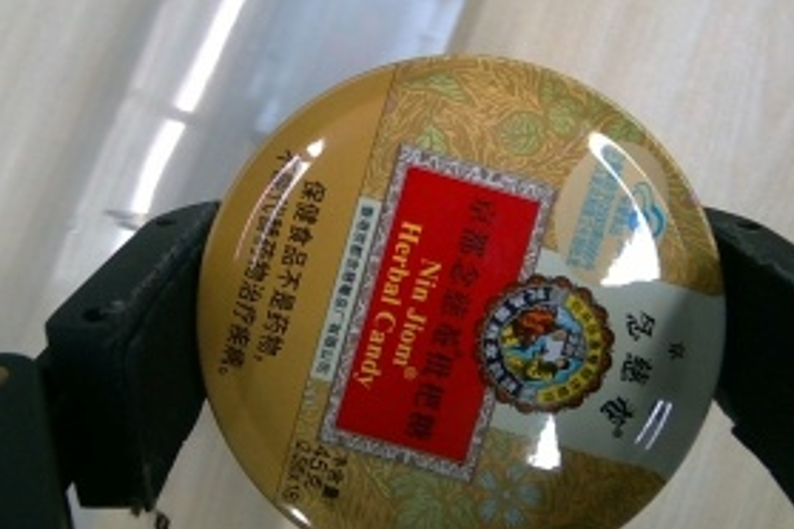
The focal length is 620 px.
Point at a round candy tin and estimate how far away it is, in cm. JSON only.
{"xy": [462, 302], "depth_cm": 7.8}
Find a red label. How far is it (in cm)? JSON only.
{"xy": [462, 228], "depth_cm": 7.7}
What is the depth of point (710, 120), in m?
0.234
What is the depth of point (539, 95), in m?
0.078
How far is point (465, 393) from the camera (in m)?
0.078
